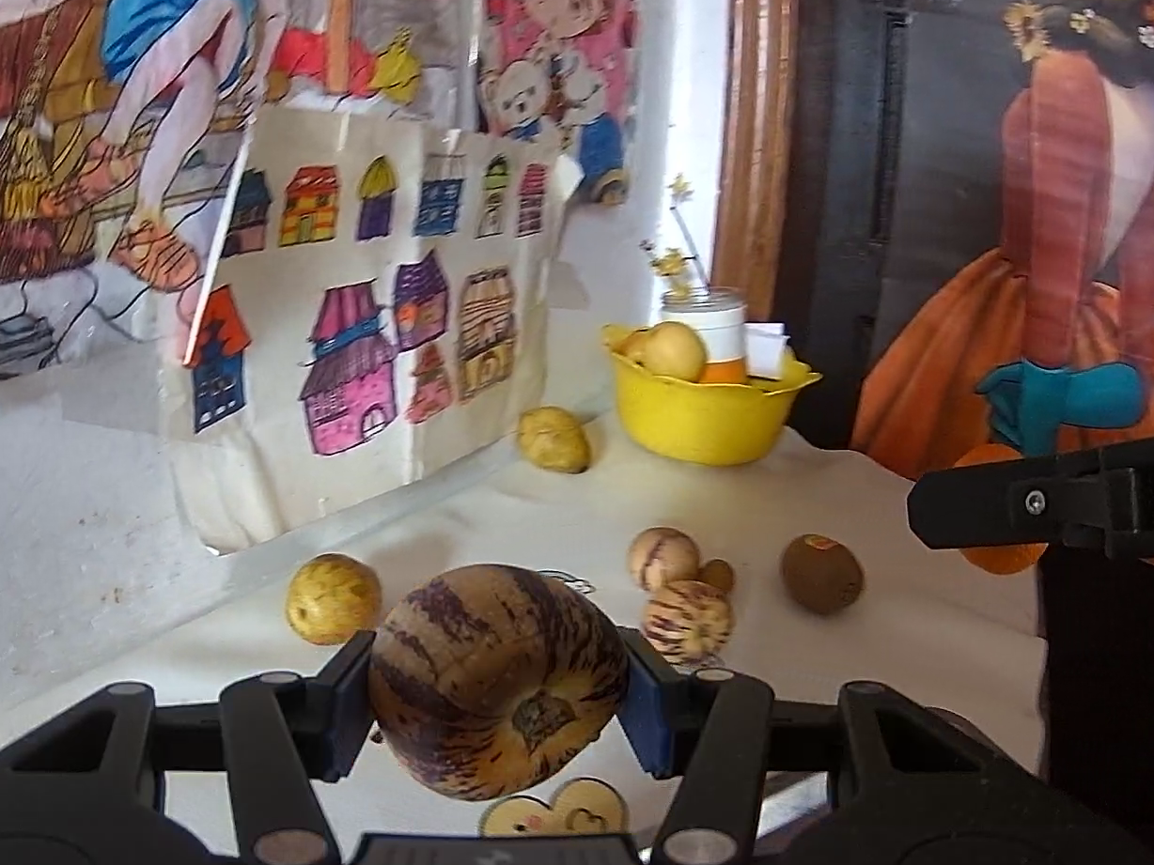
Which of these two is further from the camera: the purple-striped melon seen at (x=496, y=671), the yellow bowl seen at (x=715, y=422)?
I think the yellow bowl.

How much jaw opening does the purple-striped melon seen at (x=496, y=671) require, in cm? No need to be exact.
5 cm wide.

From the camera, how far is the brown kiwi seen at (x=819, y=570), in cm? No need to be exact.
44 cm.

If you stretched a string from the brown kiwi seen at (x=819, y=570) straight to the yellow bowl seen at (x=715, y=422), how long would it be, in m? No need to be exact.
Roughly 0.21 m.

